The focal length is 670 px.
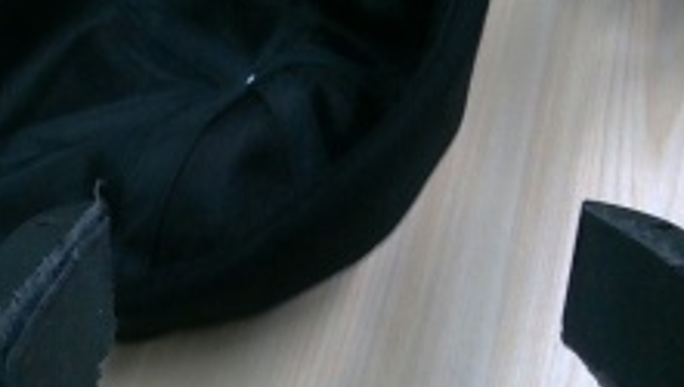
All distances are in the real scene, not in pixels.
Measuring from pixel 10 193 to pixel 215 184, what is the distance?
68 mm

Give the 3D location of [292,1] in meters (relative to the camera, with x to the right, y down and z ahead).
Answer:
(-0.019, -0.071, 0.248)

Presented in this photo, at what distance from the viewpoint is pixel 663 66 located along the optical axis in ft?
0.805

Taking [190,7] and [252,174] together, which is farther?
[190,7]

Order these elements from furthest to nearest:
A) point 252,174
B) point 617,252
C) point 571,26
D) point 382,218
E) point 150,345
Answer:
point 571,26, point 252,174, point 150,345, point 382,218, point 617,252

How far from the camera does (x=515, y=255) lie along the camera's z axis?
0.206 metres

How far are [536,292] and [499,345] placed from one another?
2.0 cm

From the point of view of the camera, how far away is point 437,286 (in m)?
0.200

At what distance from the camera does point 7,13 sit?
8.72 inches

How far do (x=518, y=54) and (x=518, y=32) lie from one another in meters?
0.011

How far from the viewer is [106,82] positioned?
23.6 centimetres

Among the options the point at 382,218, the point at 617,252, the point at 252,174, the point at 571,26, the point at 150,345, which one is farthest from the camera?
the point at 571,26

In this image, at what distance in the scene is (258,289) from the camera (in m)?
0.165

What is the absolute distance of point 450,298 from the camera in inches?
7.81

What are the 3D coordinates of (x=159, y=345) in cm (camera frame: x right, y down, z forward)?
(-5.3, 4.4, 19.1)

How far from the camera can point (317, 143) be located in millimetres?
221

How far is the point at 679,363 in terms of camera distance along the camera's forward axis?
0.083 metres

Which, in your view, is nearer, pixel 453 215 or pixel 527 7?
pixel 453 215

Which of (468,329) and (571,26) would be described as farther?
(571,26)

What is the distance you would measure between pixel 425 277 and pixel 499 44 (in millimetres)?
100

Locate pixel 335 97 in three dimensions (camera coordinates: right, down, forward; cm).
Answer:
(-0.3, -3.2, 22.8)

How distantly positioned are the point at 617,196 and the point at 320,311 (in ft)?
0.327

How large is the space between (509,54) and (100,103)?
5.84 inches
